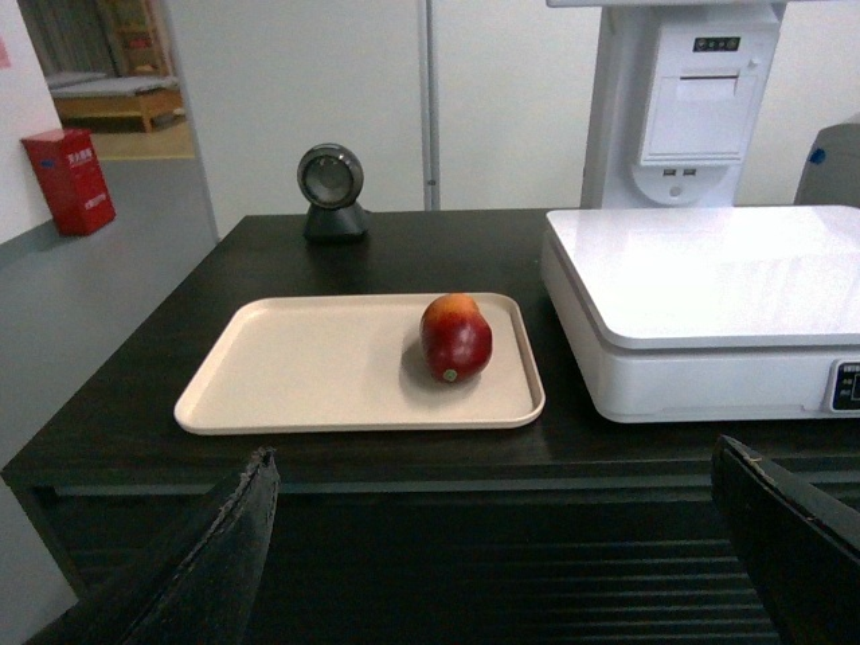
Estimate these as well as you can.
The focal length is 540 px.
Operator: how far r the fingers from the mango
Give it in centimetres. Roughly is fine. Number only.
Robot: 36
